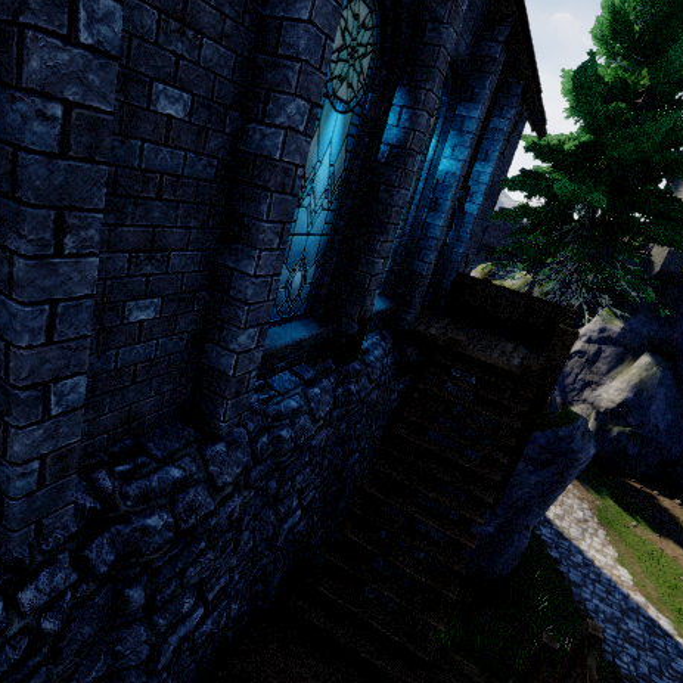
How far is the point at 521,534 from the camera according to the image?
1377 cm

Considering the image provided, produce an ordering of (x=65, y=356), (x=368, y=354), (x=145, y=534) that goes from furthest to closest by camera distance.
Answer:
1. (x=368, y=354)
2. (x=145, y=534)
3. (x=65, y=356)

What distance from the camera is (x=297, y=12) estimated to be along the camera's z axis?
3442 millimetres

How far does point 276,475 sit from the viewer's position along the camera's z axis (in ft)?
18.6

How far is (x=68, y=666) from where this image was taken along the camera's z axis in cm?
339

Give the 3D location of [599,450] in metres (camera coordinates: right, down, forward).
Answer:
(13.74, 5.88, 26.46)

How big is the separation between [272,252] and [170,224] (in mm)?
929

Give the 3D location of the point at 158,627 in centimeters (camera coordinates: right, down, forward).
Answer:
(-166, 258, 414)

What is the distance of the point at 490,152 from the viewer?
37.3 feet

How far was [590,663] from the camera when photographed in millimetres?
4326

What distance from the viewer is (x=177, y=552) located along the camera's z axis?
4.15 meters

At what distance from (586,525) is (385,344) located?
15.7 m

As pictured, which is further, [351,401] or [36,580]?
[351,401]

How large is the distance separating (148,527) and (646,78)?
1653 cm

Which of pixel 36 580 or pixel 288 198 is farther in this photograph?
pixel 288 198

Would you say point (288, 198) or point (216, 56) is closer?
point (216, 56)

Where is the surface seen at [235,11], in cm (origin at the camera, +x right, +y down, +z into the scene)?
(-77, -235, 331)

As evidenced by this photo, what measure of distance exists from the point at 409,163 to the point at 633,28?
37.0ft

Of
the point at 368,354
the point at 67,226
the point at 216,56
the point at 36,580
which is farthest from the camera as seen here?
the point at 368,354

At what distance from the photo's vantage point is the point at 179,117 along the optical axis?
10.5 feet

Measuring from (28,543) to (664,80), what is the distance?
16985 mm

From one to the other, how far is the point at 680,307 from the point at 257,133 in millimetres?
31154

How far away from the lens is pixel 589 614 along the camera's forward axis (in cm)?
1543
